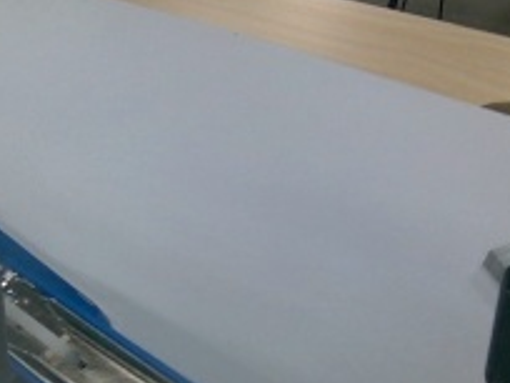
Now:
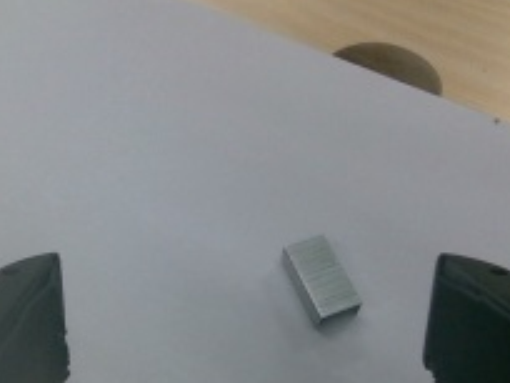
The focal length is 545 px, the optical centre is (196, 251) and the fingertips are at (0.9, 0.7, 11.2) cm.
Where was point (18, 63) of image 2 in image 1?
[226, 119]
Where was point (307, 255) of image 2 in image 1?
[507, 255]
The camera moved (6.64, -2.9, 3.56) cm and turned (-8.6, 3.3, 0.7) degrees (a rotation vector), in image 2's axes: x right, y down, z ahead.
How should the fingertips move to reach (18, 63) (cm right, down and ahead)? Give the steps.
Same point in image 1: (226, 119)
Lens distortion: small
Corrected for the turn = (226, 119) rotated by (8.6, -3.3, -0.7) degrees = (193, 28)
Disparity in x = 193 − 18 = 175 px
Pixels from centre = 193 − 196 = -3 px
Depth = (focal length × move right − pixels from centre × move ahead) / disparity = (545 × 6.64 − (-3) × 3.56) / 175 = (3618.8 − (-10.68)) / 175 = 3629.48 / 175 = 20.7 cm
Right of the camera = (x − centre x) × depth / focal length = (18 − 196) × 20.7 / 545 = -6.8 cm
Down from the camera = (y − centre y) × depth / focal length = (63 − 251) × 20.7 / 545 = -7.1 cm
From the fingertips = (right, down, depth) − fingertips = (-6.8, -7.1, 20.7) − (0.9, 0.7, 11.2) = (-7.7, -7.8, 9.5) cm
Is that point where the fingertips would close? no
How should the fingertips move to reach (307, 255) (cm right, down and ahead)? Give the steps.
Same point in image 1: (507, 255)
Lens distortion: small
Corrected for the turn = (507, 255) rotated by (8.6, -3.3, -0.7) degrees = (469, 170)
Disparity in x = 469 − 307 = 162 px
Pixels from centre = 469 − 196 = 273 px
Depth = (focal length × move right − pixels from centre × move ahead) / disparity = (545 × 6.64 − 273 × 3.56) / 162 = (3618.8 − 971.88) / 162 = 2646.92 / 162 = 16.3 cm
Right of the camera = (x − centre x) × depth / focal length = (307 − 196) × 16.3 / 545 = 3.3 cm
Down from the camera = (y − centre y) × depth / focal length = (255 − 251) × 16.3 / 545 = 0.1 cm
From the fingertips = (right, down, depth) − fingertips = (3.3, 0.1, 16.3) − (0.9, 0.7, 11.2) = (2.4, -0.6, 5.1) cm
Is that point where the fingertips would close? no
